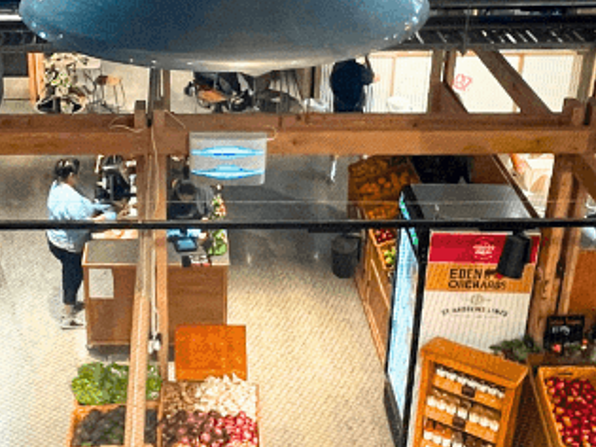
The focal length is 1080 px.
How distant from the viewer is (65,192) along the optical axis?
1010 cm

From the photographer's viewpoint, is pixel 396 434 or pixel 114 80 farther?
pixel 114 80

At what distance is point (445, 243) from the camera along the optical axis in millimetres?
7419

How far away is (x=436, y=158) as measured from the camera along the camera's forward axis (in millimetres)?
9793

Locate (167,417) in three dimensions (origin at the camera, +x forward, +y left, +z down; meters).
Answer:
(7.23, 0.89, 1.31)

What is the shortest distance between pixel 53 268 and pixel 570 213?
18.5ft

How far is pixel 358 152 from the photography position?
6.88 meters

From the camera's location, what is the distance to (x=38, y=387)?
8.83 metres

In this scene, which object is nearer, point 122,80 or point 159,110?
point 159,110

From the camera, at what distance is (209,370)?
7885 mm

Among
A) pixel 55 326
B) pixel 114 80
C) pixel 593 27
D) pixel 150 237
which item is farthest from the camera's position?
pixel 114 80

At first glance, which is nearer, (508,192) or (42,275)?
(508,192)

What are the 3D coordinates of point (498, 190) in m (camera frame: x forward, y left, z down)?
(8.19, -1.49, -0.24)

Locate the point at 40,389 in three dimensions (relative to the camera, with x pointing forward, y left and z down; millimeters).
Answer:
(8784, 2135, 1373)

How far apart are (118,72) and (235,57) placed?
15.0 meters

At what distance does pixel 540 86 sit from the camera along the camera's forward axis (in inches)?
517

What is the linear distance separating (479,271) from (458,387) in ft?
2.95

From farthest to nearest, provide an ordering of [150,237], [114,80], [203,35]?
[114,80] → [150,237] → [203,35]

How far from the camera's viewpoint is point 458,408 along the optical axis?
7904 mm

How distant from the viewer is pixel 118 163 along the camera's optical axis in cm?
1199

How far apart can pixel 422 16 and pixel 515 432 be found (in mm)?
6464

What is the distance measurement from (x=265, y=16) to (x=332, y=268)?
9.46m

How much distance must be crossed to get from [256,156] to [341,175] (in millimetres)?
6632
